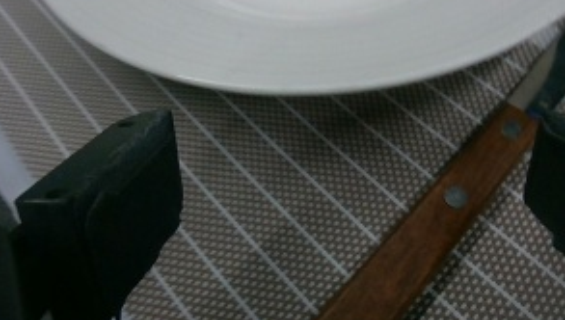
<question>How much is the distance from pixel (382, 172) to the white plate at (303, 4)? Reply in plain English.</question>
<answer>The distance is about 2.8 in.</answer>
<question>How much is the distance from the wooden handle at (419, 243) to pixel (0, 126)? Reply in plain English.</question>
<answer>The distance is about 5.9 in.</answer>
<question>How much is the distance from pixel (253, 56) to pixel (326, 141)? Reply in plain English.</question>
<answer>The distance is about 1.5 in.</answer>
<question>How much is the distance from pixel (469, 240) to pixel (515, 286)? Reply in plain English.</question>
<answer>The distance is about 0.7 in.</answer>
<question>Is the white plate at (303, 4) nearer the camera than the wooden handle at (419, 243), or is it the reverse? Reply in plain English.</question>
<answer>The wooden handle is closer to the camera.</answer>
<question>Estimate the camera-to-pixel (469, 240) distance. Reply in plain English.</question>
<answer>The camera is 4.5 in from pixel (469, 240).</answer>
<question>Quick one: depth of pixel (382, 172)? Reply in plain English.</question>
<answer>The camera is 5.1 in from pixel (382, 172).</answer>
